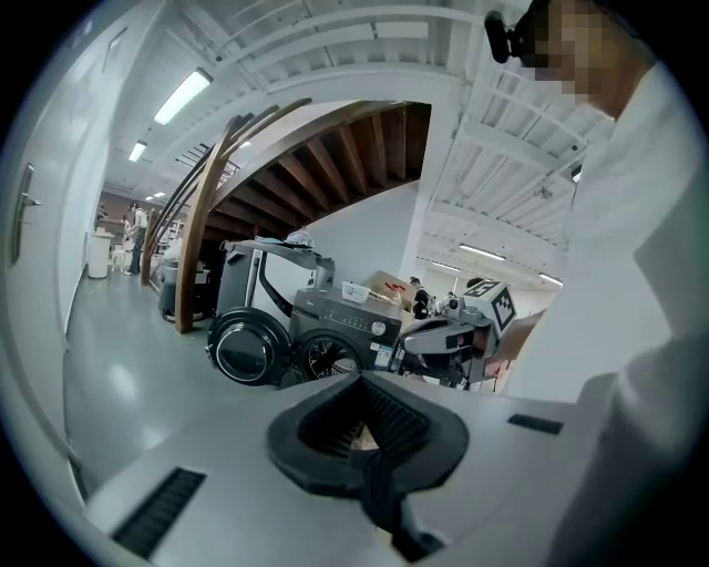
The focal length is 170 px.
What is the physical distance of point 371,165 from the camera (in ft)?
5.49

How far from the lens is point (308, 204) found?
2.09 metres

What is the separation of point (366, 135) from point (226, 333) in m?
1.85

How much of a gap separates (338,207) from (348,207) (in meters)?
0.14

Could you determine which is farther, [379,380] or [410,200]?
[410,200]

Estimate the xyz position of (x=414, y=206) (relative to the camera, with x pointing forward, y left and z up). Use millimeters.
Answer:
(2143, -818, 1114)

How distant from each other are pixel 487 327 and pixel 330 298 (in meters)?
0.76

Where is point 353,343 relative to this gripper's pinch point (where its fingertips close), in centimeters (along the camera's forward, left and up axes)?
(71.1, 2.0, -24.2)

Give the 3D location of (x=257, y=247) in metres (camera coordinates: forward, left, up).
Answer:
(1.063, 0.696, 0.271)

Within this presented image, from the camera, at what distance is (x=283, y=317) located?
1.10 metres

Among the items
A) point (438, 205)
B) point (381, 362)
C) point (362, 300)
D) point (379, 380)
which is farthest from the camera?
point (438, 205)

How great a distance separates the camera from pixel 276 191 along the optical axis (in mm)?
1500

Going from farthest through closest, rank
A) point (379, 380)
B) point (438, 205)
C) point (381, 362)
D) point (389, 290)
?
point (438, 205)
point (389, 290)
point (381, 362)
point (379, 380)

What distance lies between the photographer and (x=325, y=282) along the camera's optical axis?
1.98m

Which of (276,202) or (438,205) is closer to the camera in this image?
(276,202)

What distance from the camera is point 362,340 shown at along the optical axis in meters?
0.81

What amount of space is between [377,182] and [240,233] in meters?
1.93

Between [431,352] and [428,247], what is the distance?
16.674 feet

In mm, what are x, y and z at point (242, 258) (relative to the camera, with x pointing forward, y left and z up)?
(1062, 824, 197)

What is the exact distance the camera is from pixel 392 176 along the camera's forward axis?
201.4 centimetres

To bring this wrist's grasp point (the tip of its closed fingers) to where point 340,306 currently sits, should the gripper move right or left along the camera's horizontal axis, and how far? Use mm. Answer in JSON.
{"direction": "left", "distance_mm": 87}

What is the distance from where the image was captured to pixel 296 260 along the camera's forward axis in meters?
1.13

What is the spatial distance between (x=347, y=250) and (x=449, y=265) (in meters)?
4.25

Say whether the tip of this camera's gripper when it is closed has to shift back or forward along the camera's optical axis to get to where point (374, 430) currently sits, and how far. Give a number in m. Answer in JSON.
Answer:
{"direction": "back", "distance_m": 0.022}

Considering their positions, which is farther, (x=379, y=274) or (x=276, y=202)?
(x=379, y=274)

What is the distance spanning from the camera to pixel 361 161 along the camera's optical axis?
1.62m

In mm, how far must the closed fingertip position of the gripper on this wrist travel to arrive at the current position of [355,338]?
738
